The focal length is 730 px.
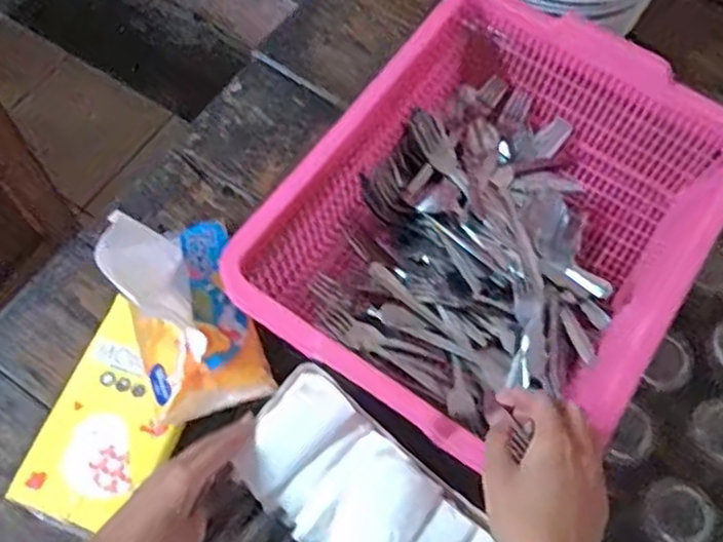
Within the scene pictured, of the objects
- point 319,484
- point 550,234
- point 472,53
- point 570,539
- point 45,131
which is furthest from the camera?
point 45,131

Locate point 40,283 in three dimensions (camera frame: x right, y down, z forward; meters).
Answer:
(-0.296, 0.012, 0.668)

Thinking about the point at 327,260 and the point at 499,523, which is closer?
the point at 499,523

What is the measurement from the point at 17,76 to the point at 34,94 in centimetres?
4.9

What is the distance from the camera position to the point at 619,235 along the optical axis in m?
0.696

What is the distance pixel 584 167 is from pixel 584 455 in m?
0.375

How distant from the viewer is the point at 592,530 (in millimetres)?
412

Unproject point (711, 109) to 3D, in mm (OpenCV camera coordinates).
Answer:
(309, -143, 640)

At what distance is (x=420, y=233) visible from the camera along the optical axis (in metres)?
0.662

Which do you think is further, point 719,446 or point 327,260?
point 327,260

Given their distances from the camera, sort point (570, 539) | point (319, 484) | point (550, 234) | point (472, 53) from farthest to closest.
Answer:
point (472, 53), point (550, 234), point (319, 484), point (570, 539)

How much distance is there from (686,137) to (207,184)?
0.460 metres

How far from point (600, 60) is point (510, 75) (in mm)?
86

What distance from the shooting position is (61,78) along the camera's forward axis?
1616 mm

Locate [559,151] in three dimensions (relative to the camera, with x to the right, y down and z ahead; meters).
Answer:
(0.199, -0.120, 0.728)

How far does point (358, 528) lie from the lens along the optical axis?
52.3cm

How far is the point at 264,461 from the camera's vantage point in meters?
0.548

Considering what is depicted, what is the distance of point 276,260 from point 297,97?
0.226m

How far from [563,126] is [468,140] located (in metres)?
0.098

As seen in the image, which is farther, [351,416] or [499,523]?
[351,416]

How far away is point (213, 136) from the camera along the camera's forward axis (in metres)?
0.745

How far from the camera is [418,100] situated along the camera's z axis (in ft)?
2.313

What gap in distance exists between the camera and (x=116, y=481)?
22.61 inches
